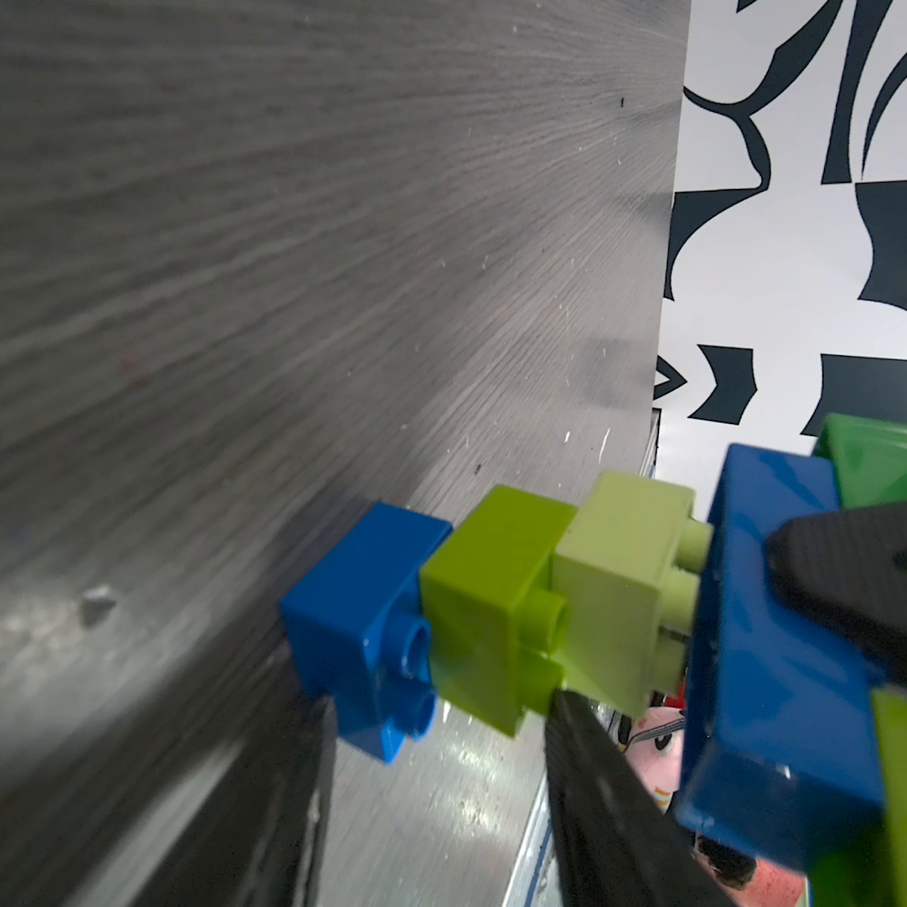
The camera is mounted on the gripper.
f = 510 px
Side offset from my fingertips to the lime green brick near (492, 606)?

Best guess: 0.4 in to the right.

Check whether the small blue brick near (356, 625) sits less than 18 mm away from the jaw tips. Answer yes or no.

No

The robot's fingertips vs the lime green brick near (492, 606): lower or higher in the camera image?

In the camera image, the robot's fingertips appear lower than the lime green brick near (492, 606).

